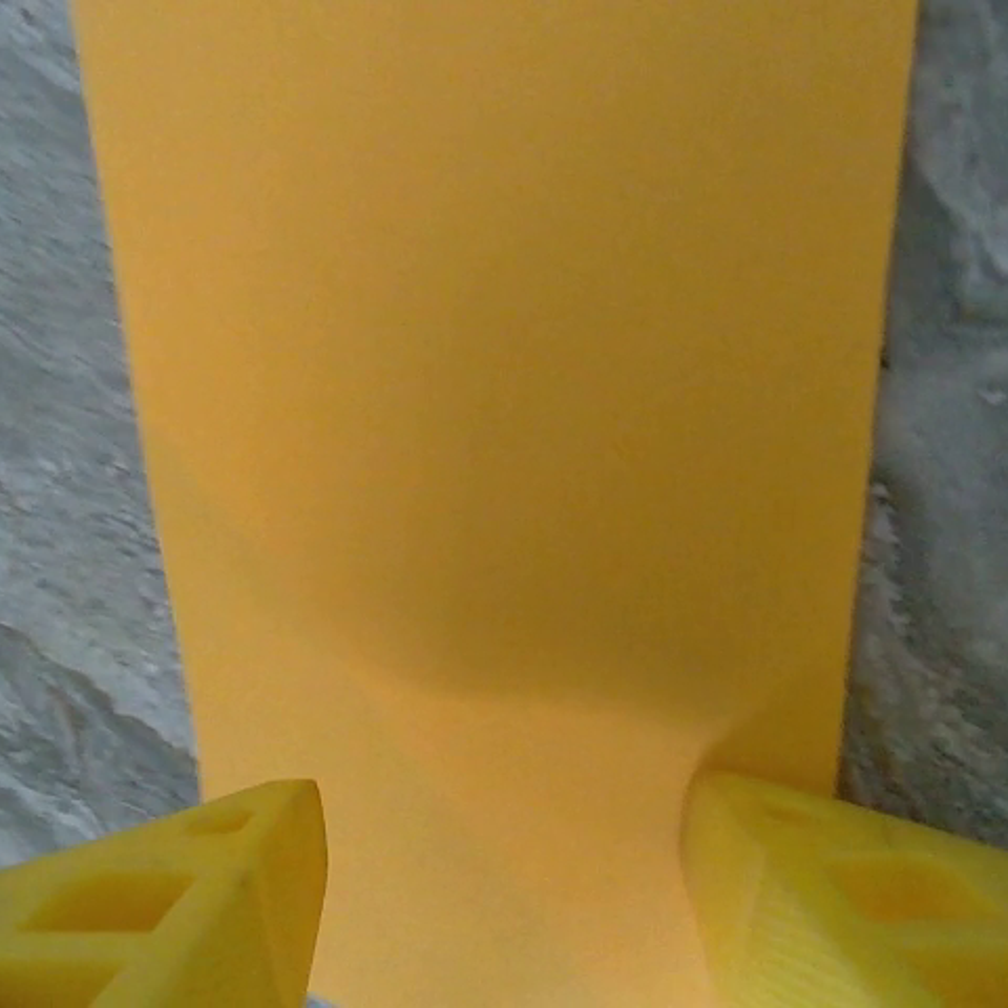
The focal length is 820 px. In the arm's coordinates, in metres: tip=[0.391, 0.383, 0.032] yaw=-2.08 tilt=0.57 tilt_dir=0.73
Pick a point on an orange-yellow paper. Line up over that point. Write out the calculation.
Orange-yellow paper: at (502, 284)
Where the gripper would land: (544, 781)
Gap right in the picture ~ -0.003 m
Gap up in the picture ~ 0.058 m
Picture right, in the arm's axes = (cos(yaw), sin(yaw)) = (cos(-2.08), sin(-2.08)) = (-0.487, -0.873)
Picture up, in the arm's axes = (-sin(yaw), cos(yaw)) = (0.873, -0.487)
Move = gap right * picture right + gap up * picture up = -0.003 * (-0.487, -0.873) + 0.058 * (0.873, -0.487) = (0.052, -0.026) m
Goal = tip + move = (0.391, 0.383) + (0.052, -0.026) = (0.443, 0.357) m
Length of the move = sqrt(0.052**2 + (-0.026)**2) = 0.058 m
Lined up to begin with (within 0.02 m)? 0.058 >= 0.02, so no
